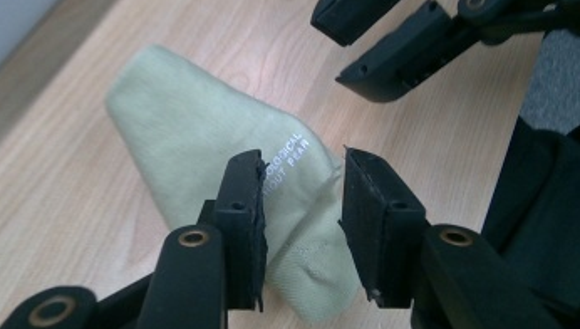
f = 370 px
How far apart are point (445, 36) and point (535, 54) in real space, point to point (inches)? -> 4.4 inches or so.
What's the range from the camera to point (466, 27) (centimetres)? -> That's 11.7 centimetres.
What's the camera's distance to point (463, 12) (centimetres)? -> 11.1 centimetres from the camera.
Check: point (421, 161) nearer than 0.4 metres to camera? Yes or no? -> Yes.
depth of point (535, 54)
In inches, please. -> Roughly 7.9 inches from the viewpoint.
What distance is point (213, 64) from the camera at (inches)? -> I'd say 7.0 inches.
